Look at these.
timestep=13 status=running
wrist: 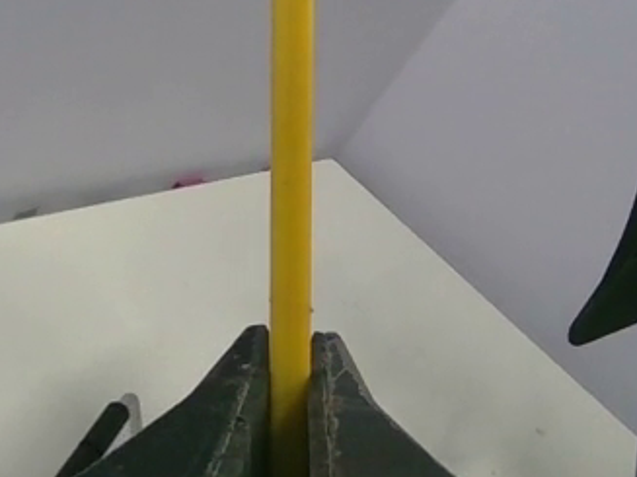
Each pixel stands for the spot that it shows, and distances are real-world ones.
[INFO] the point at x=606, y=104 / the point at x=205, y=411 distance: 92.0 centimetres
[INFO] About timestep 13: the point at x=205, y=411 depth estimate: 10.3 centimetres
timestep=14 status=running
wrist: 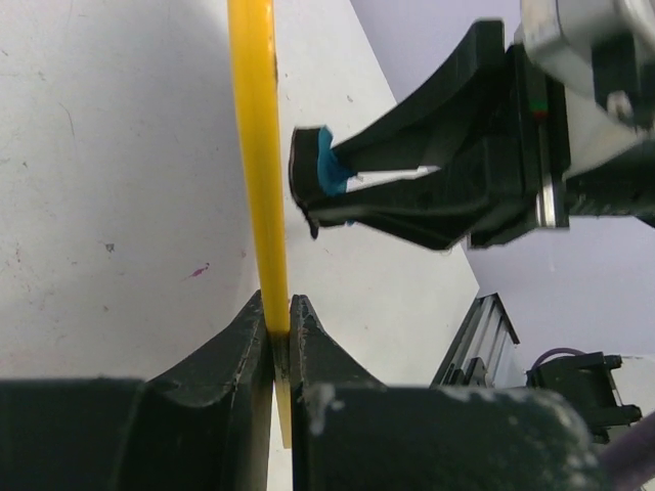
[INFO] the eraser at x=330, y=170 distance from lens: 22.7 centimetres
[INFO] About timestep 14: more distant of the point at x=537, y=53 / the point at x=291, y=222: The point at x=291, y=222
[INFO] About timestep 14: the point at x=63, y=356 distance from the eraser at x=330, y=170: 14.9 centimetres
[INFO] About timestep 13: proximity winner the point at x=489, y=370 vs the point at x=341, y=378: The point at x=341, y=378
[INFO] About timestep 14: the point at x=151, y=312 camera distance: 21.8 centimetres
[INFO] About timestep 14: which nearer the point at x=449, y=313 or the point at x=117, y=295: The point at x=117, y=295
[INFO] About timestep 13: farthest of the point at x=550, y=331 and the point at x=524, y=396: The point at x=550, y=331
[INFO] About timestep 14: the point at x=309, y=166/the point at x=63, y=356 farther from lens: The point at x=309, y=166
